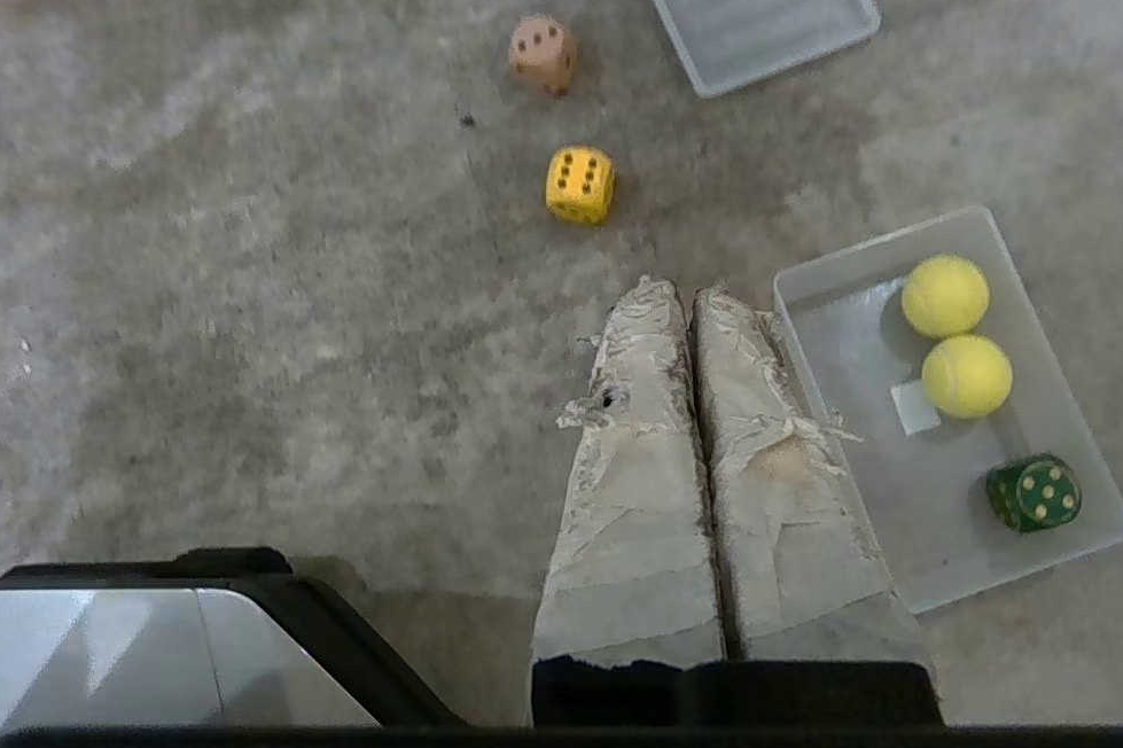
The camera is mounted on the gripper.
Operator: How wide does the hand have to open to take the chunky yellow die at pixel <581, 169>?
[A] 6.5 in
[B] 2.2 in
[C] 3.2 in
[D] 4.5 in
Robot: B
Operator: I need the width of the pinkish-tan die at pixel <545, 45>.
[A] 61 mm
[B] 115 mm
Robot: A
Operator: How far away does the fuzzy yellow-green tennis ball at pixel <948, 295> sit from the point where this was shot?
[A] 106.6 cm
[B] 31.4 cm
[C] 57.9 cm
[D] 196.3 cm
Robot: C
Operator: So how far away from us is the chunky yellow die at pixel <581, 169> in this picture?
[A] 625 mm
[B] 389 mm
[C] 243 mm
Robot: A
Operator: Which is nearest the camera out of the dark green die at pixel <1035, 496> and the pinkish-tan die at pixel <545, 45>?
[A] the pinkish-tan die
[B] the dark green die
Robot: B
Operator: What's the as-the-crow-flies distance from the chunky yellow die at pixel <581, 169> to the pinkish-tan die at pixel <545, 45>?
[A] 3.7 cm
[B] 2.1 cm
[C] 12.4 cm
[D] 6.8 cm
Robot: C
